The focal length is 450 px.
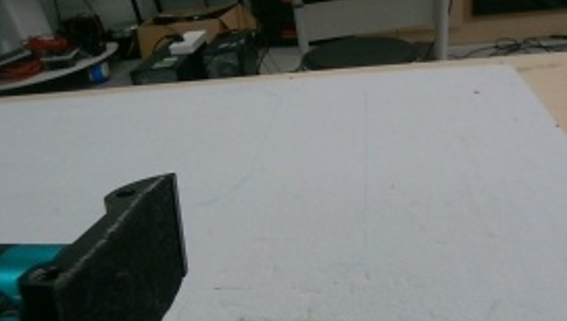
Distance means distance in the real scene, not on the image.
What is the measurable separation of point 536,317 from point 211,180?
0.660 ft

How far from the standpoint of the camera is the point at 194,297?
20.7cm

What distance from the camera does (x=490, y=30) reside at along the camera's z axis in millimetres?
2550

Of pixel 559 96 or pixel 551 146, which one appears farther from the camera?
pixel 559 96

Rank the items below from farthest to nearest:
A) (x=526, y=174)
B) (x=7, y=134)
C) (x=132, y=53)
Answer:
(x=132, y=53) > (x=7, y=134) > (x=526, y=174)

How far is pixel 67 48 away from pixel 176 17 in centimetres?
68.6

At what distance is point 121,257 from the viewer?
7.9 centimetres

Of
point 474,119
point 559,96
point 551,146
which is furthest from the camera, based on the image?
point 559,96

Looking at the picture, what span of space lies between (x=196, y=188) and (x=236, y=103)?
139mm

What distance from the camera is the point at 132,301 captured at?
81mm

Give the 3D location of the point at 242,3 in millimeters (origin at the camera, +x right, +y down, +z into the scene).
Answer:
(-250, -1003, 2970)

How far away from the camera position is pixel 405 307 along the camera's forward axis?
180mm

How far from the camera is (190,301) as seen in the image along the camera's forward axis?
205 millimetres

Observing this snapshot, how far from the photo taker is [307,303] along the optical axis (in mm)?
192

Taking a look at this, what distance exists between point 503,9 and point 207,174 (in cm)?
271.8

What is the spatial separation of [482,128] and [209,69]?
161.3 cm

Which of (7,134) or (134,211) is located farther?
(7,134)

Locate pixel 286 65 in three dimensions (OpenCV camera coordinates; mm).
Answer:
(24, -519, 2520)

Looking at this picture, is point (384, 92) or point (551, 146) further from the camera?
point (384, 92)

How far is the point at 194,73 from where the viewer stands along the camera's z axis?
1.777m

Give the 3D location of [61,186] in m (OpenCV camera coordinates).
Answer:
(-0.149, 0.018, 0.322)

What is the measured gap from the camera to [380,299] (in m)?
0.186

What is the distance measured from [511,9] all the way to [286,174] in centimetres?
272.3
